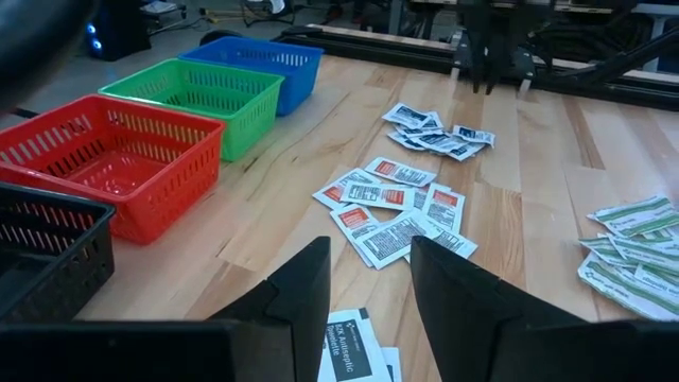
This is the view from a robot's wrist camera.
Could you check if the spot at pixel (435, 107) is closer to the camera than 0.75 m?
yes
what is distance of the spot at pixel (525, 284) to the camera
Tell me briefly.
The spot at pixel (525, 284) appears at a camera distance of 0.241 m.
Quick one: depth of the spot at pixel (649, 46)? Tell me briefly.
From the lens, the spot at pixel (649, 46) is about 0.461 m away.
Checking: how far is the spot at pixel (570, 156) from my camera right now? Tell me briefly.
The spot at pixel (570, 156) lies at roughly 0.378 m from the camera.
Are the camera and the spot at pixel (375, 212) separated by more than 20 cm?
yes
